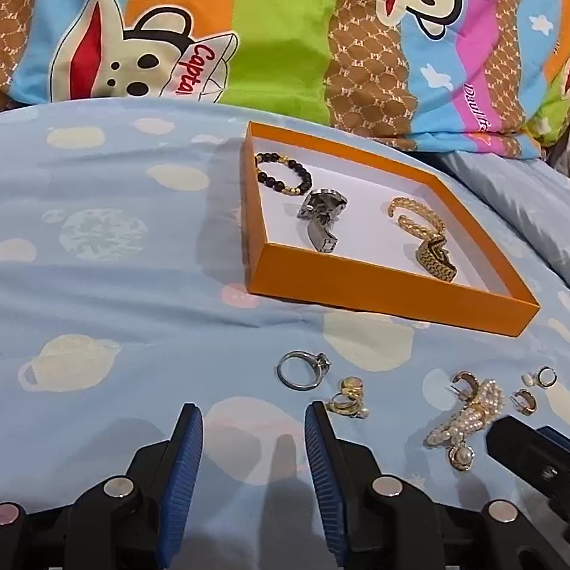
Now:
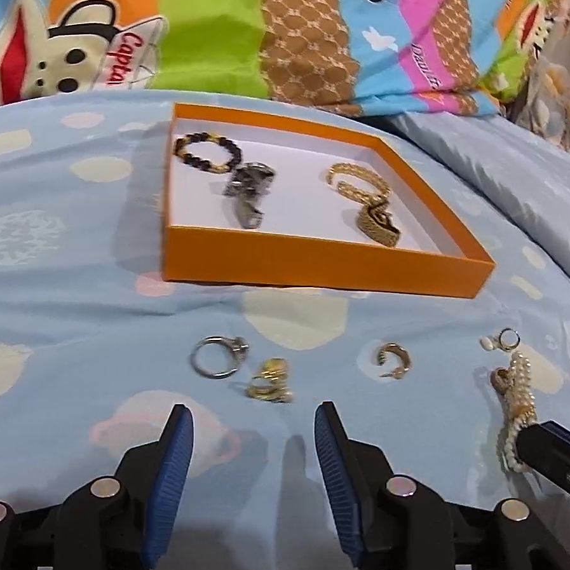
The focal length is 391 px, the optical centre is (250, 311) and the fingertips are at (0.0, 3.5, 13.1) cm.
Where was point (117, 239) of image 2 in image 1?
[200, 248]
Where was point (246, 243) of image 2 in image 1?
[333, 267]
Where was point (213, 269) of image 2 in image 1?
[296, 288]
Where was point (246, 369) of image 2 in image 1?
[326, 384]
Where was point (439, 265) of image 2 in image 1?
[490, 303]
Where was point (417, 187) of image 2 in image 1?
[469, 226]
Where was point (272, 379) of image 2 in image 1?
[352, 396]
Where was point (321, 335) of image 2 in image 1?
[390, 360]
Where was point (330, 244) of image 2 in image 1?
[398, 274]
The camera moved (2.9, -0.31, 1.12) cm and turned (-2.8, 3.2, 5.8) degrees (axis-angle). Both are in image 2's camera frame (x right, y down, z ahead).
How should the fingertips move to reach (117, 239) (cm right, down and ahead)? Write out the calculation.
Match in image 1: (200, 248)
Lens distortion: too large to triangulate
Estimated depth ≈ 20.5 cm
Right of the camera ≈ -7.4 cm
Down from the camera ≈ -4.0 cm
From the fingertips = (right, down, depth) - fingertips = (-7.4, -4.0, 20.5) - (0.0, 3.5, 13.1) = (-7.4, -7.5, 7.4) cm
If I closed now, would that point be between the fingertips? no
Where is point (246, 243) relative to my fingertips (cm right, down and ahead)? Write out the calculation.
Match in image 1: (333, 267)
Lens distortion: small
With the camera's turn undone = (333, 267) rotated by (2.8, -3.2, -5.8) degrees = (305, 241)
Parallax in x = 305 - 246 = 59 px
Pixels from centre = 305 - 250 = 55 px
Depth = (focal length × move right - pixels from centre × move ahead) / parallax = (391 × 2.9 - 55 × 1.12) / 59 = (1133.9 - 61.6) / 59 = 1072.3 / 59 = 18.2 cm
Right of the camera = (x - centre x) × depth / focal length = (246 - 250) × 18.2 / 391 = -0.2 cm
Down from the camera = (y - centre y) × depth / focal length = (243 - 311) × 18.2 / 391 = -3.2 cm
From the fingertips = (right, down, depth) - fingertips = (-0.2, -3.2, 18.2) - (0.0, 3.5, 13.1) = (-0.2, -6.7, 5.1) cm
If I closed now, would that point be between the fingertips? no
